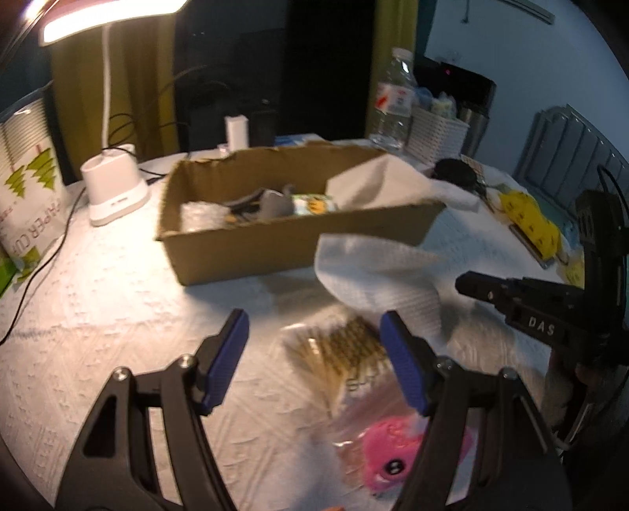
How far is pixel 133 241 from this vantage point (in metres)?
0.221

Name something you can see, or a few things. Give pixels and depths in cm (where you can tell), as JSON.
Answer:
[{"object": "pink plush toy", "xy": [393, 444], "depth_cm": 9.7}, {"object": "clear plastic bag", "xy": [354, 393]}, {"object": "white bubble-wrap sheet", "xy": [374, 271], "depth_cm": 16.9}, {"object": "tablecloth", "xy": [118, 315], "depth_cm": 15.7}, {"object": "white cloth", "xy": [377, 181], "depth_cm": 24.6}]

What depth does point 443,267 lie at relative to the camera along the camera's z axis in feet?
0.787

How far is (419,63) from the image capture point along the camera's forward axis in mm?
1092

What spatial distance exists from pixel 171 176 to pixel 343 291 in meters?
0.190

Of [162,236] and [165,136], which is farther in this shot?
[165,136]

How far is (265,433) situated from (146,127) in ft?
1.961

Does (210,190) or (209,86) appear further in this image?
(209,86)

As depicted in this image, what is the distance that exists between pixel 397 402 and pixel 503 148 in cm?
219.9

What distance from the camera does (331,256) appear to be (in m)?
0.163

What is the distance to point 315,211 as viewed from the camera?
0.237 m

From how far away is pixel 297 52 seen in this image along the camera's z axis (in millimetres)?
650

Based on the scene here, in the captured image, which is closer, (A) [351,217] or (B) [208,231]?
(B) [208,231]

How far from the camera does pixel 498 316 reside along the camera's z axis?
196 millimetres

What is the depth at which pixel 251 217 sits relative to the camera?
0.251 meters

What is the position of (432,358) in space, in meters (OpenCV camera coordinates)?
(0.045, 0.039, 0.076)

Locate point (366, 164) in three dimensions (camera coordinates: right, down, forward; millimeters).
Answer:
(60, -100, 252)

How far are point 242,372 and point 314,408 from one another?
55 millimetres
